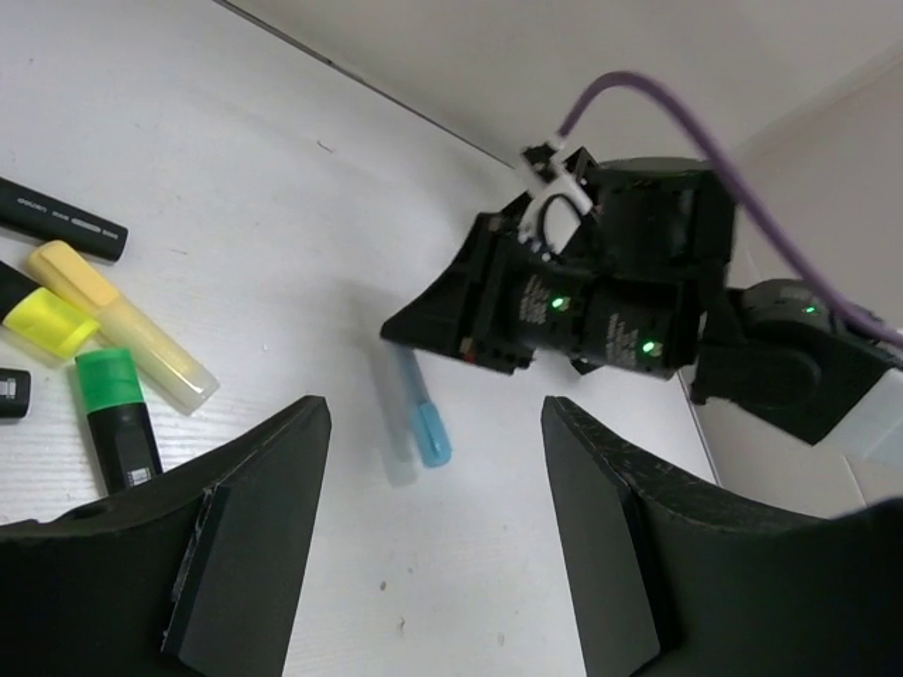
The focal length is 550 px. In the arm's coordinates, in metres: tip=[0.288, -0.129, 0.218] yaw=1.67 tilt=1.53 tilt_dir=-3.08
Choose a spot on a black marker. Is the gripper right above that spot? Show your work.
Black marker: at (30, 212)
Spot straight below the gripper: (177, 562)
Error right in the picture ≈ -0.125 m
Error up in the picture ≈ 0.153 m
Picture right, in the arm's axes = (cos(yaw), sin(yaw)) = (cos(1.67), sin(1.67)) = (-0.099, 0.995)
Picture up, in the arm's axes = (-sin(yaw), cos(yaw)) = (-0.995, -0.099)
Move = error right × picture right + error up × picture up = -0.125 × (-0.099, 0.995) + 0.153 × (-0.995, -0.099) = (-0.140, -0.140) m
Target = tip + move = (0.288, -0.129) + (-0.140, -0.140) = (0.148, -0.269) m
Distance to move = √((-0.140)² + (-0.140)²) = 0.198 m
Lined up (within 0.02 m)? 0.198 ≥ 0.02, so no
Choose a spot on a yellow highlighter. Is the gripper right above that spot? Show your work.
Yellow highlighter: at (61, 268)
Spot straight below the gripper: (177, 562)
Error right in the picture ≈ -0.102 m
Error up in the picture ≈ 0.126 m
Picture right, in the arm's axes = (cos(yaw), sin(yaw)) = (cos(1.67), sin(1.67)) = (-0.099, 0.995)
Picture up, in the arm's axes = (-sin(yaw), cos(yaw)) = (-0.995, -0.099)
Move = error right × picture right + error up × picture up = -0.102 × (-0.099, 0.995) + 0.126 × (-0.995, -0.099) = (-0.115, -0.114) m
Target = tip + move = (0.288, -0.129) + (-0.115, -0.114) = (0.173, -0.243) m
Distance to move = √((-0.115)² + (-0.114)²) = 0.162 m
Lined up (within 0.02 m)? 0.162 ≥ 0.02, so no
